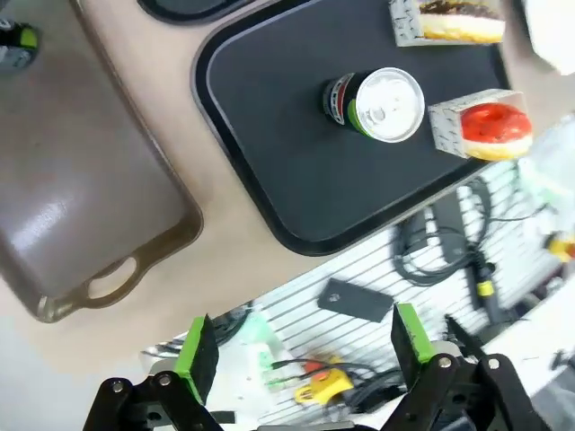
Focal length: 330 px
The direct distance between the surface at (259, 389) and the surface at (449, 381) works out to 52.2 cm.
The photo places the surface at (449, 381) at a depth of 8.2 cm.
Looking at the surface at (120, 133) and the surface at (431, 275), the camera sits closer to the surface at (120, 133).
In camera coordinates, the surface at (393, 172) has a depth of 35.2 cm.
The depth at the surface at (259, 389) is 52.8 cm.
In camera coordinates, the surface at (76, 317) has a depth of 36.2 cm.
